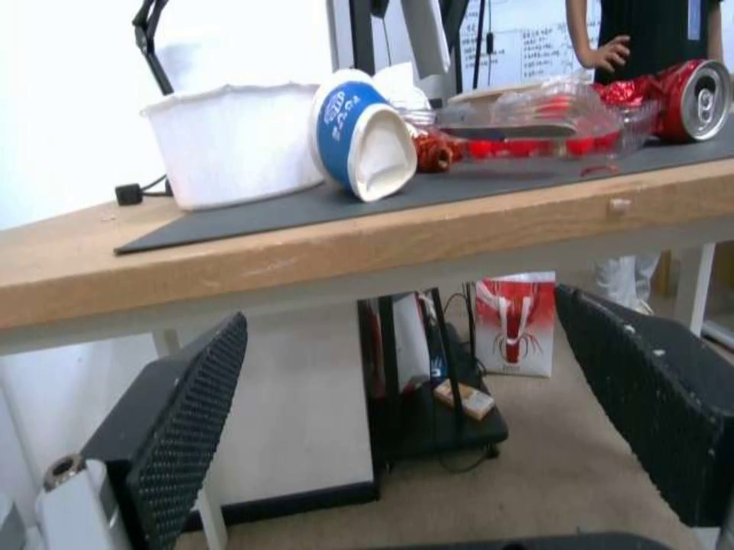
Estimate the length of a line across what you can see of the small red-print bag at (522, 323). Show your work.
Actual span: about 28.7 cm
Endpoints: (475, 322), (554, 324)
Apparent span = sqrt((554 - 475)^2 + (324 - 322)^2) = 79 px
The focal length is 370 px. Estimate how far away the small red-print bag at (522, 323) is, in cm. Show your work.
Distance = focal length * actual span / apparent span = 370 * 28.7 / 79 = 134.4 cm
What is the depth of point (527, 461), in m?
1.107
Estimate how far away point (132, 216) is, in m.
0.472
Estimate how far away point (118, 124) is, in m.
0.810
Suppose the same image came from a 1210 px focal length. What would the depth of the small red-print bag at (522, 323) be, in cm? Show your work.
Distance = focal length * actual span / apparent span = 1210 * 28.7 / 79 = 439.6 cm
